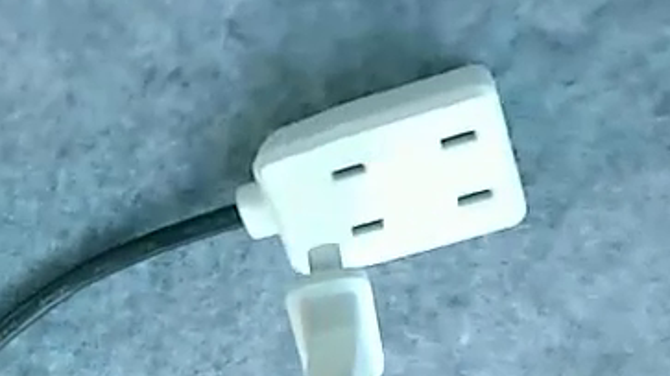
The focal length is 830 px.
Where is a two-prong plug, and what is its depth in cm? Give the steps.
Location: (335, 345)
Endpoints: (306, 370), (383, 351)
Apparent size = √((383 - 306)² + (370 - 351)²) = 79 px
Real size ≈ 1.3 cm
Depth = focal length · real size / apparent size = 830 · 1.3 / 79 = 13.7 cm
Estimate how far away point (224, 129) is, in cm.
17.0
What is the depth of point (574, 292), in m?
0.192
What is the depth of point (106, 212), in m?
0.176
